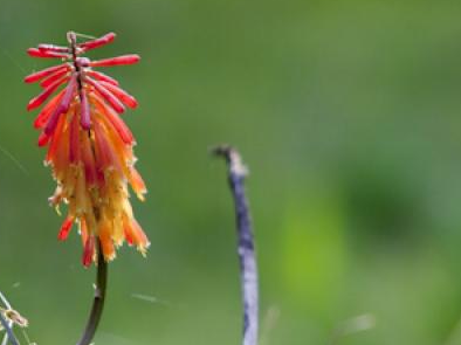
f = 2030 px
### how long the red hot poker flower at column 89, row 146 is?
That's around 11.0 centimetres.

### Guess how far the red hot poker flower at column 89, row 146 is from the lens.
Its depth is about 97.3 centimetres.

